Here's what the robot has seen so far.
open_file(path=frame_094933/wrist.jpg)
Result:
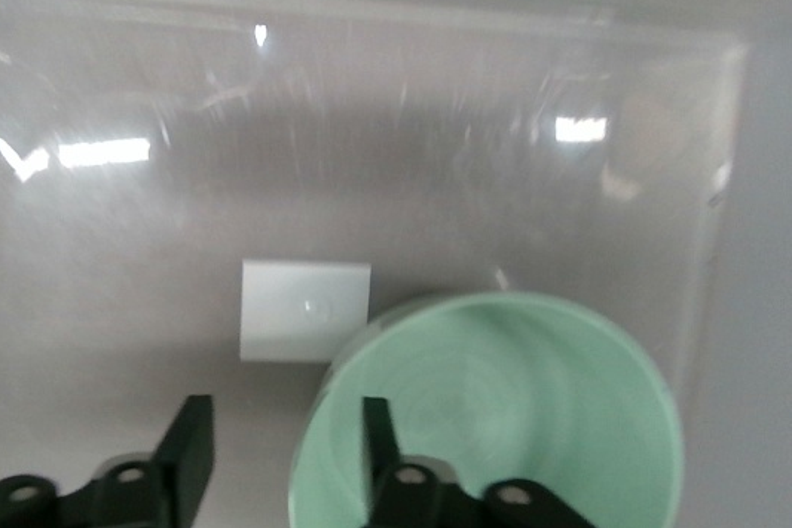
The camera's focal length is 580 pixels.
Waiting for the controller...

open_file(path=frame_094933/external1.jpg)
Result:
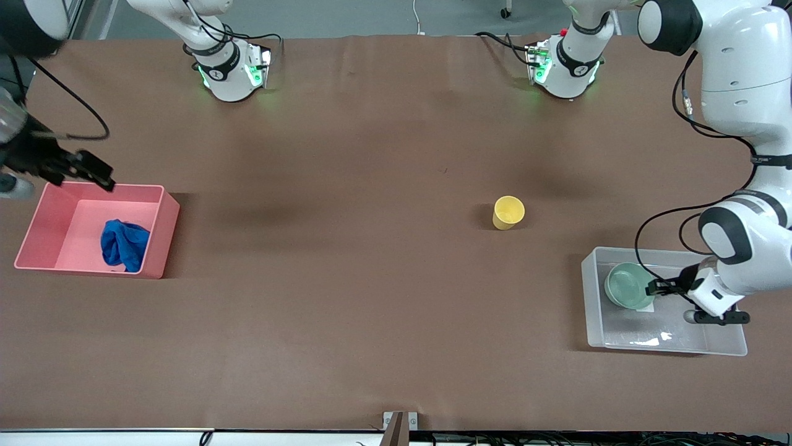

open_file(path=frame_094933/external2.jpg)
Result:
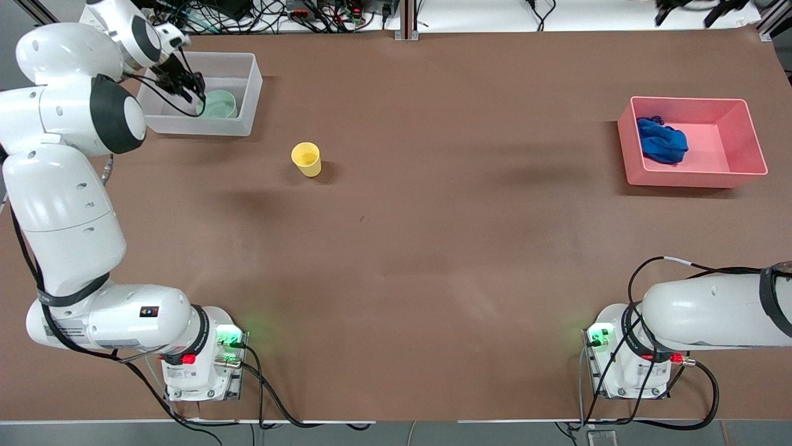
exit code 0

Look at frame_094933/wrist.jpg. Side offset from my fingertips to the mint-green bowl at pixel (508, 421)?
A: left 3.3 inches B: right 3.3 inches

B

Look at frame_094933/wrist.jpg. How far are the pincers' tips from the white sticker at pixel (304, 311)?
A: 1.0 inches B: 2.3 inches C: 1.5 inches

B

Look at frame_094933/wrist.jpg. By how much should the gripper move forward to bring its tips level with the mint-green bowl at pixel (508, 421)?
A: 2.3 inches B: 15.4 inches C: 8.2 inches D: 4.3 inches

A

